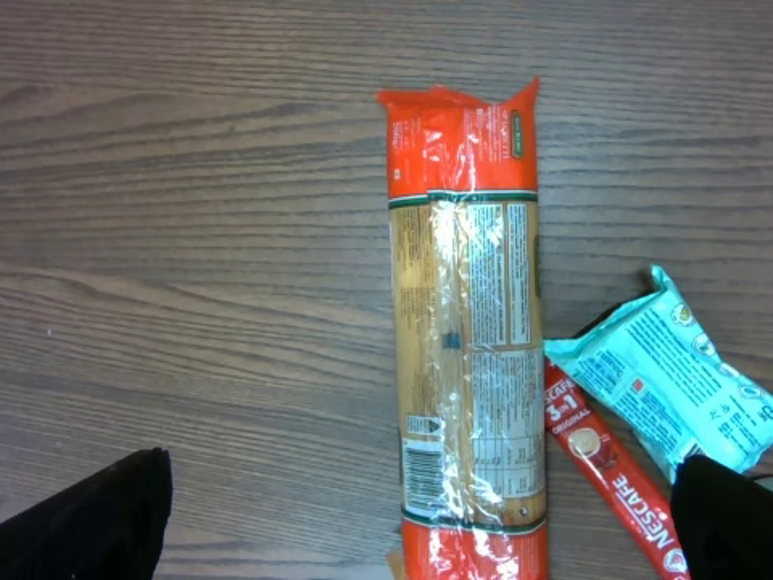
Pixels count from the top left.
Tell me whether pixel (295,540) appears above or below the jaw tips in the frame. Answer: below
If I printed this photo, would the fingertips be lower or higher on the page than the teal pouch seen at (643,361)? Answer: lower
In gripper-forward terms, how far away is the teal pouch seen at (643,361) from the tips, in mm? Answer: roughly 165 millimetres
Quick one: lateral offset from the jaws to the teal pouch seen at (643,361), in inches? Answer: right by 4.5 inches
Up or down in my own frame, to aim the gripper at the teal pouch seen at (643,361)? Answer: down
